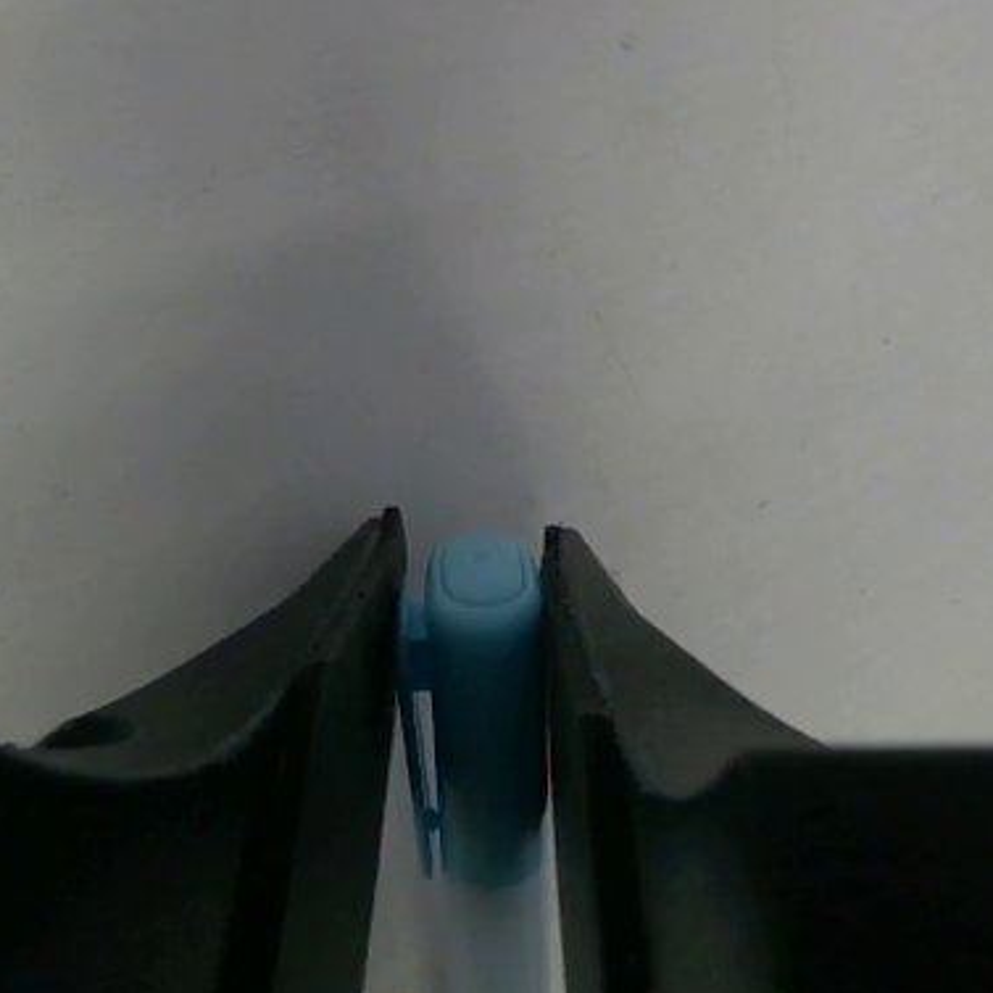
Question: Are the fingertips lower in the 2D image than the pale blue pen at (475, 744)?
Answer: No.

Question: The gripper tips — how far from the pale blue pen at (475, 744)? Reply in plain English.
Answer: From the fingertips, the distance to the pale blue pen at (475, 744) comes to 3.0 cm.

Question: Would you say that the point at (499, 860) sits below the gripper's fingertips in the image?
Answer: Yes.

